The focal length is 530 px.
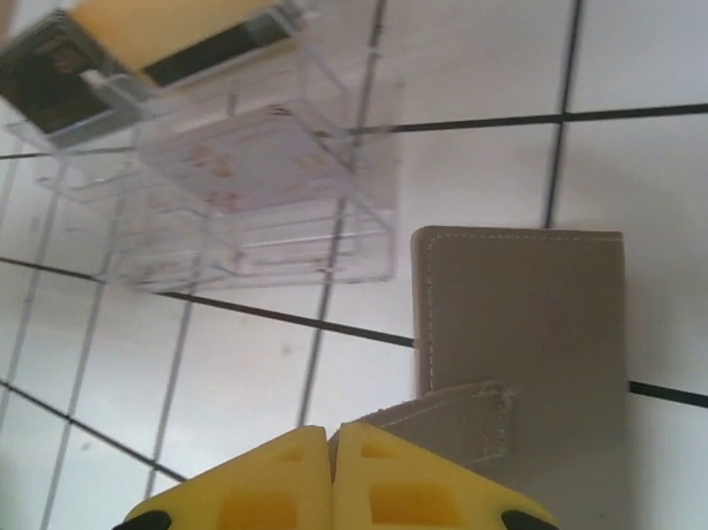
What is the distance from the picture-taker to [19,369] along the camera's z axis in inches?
16.14

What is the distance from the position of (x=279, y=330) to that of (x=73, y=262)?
0.719 feet

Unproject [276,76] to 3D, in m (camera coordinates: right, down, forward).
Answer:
(-0.046, -0.113, 0.313)

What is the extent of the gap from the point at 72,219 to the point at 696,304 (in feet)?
1.351

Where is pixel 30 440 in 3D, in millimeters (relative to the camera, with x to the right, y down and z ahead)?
(-241, 131, 381)

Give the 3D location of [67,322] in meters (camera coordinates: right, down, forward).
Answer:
(-0.214, 0.043, 0.384)

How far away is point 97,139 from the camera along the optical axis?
280mm

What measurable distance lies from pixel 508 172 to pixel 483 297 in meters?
0.099

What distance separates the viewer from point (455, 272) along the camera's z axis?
5.48 inches

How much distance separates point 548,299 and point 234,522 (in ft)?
0.382

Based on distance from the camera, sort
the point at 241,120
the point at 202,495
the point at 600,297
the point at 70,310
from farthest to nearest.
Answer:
the point at 70,310 → the point at 241,120 → the point at 600,297 → the point at 202,495

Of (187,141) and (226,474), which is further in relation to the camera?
(187,141)

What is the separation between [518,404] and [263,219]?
18.5cm

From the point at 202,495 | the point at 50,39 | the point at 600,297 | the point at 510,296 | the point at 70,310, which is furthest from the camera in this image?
the point at 70,310

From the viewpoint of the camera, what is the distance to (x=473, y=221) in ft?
0.750

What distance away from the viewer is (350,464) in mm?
75

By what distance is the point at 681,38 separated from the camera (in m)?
0.199

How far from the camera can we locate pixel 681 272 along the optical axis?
0.608 feet

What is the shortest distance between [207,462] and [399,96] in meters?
0.215

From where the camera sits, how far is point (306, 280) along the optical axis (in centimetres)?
27.1

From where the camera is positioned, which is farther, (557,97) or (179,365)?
(179,365)

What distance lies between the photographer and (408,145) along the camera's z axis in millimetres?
253
